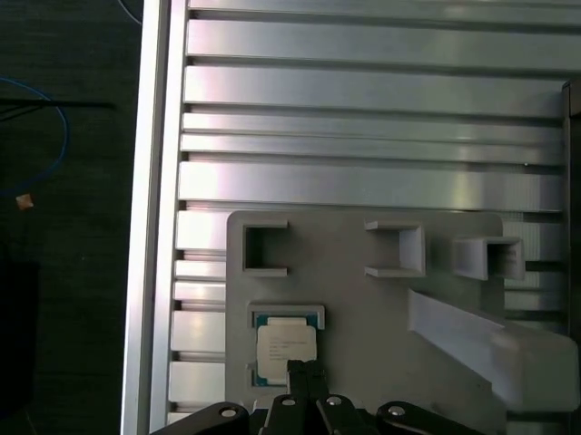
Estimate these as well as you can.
How far back from the lens is pixel [218, 213]?

28.7 centimetres

How far back from the lens is pixel [268, 178]?

28.8 centimetres

How far back from the lens is pixel [548, 54]?

29.4 centimetres

How far back from the lens is pixel [194, 282]?

28.5 centimetres

How far back from the lens is pixel [559, 323]?

28.5 centimetres

How far back from the lens is pixel [527, 420]?

28.3 centimetres

